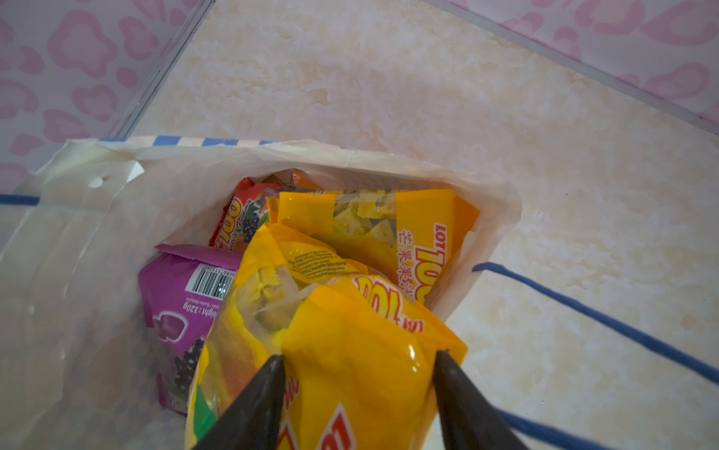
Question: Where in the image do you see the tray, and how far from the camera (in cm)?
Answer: No tray in view, so I can't say.

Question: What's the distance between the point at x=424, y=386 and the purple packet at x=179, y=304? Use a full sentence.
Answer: The real-world distance between the point at x=424, y=386 and the purple packet at x=179, y=304 is approximately 20.8 centimetres.

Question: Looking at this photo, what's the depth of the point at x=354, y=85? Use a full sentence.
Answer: From the viewpoint of this photo, the point at x=354, y=85 is 41.4 centimetres away.

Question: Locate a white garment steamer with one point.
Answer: I can't answer that: there isn't a white garment steamer in the photo.

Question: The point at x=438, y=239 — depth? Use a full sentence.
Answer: In this image, the depth of the point at x=438, y=239 is roughly 18.3 centimetres.

